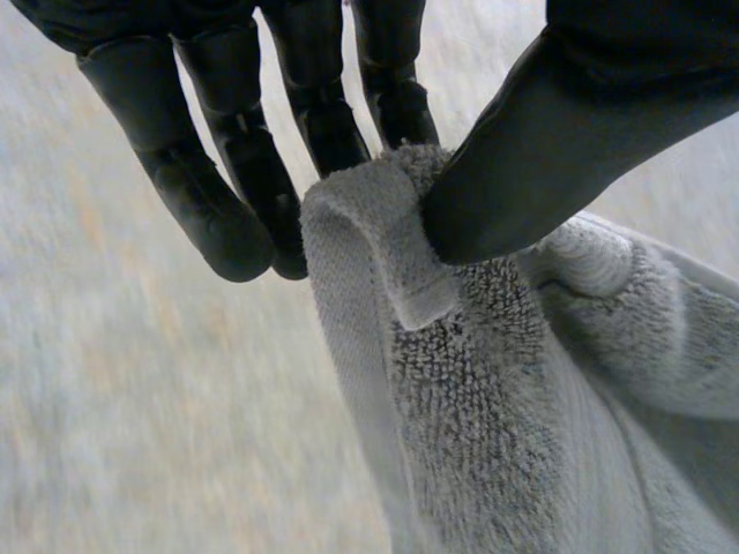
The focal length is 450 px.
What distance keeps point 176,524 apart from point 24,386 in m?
0.236

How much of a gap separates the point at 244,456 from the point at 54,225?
36.3cm

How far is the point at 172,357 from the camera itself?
55.2 cm

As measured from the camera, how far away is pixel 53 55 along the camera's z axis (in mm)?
576

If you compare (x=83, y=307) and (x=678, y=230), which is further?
(x=678, y=230)

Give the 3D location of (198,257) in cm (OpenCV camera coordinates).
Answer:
(-21.9, -2.9, 57.4)

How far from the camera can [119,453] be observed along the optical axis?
1.719 ft

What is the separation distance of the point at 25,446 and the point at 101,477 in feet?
0.289

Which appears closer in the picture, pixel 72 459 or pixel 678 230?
pixel 72 459

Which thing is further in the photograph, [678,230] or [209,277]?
[678,230]

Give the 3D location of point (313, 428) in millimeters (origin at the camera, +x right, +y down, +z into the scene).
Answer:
(-73, 188, 575)

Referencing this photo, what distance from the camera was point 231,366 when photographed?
0.565 meters

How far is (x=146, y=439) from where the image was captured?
1.746 feet

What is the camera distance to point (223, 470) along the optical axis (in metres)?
0.545

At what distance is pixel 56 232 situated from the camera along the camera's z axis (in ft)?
1.785

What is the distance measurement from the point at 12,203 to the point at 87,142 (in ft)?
0.371

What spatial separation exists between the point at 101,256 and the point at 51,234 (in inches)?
2.44

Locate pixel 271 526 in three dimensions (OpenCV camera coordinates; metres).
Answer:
(-0.120, 0.299, 0.547)

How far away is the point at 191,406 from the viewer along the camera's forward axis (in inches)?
21.57

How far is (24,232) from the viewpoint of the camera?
1.762ft

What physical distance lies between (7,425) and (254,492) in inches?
11.28
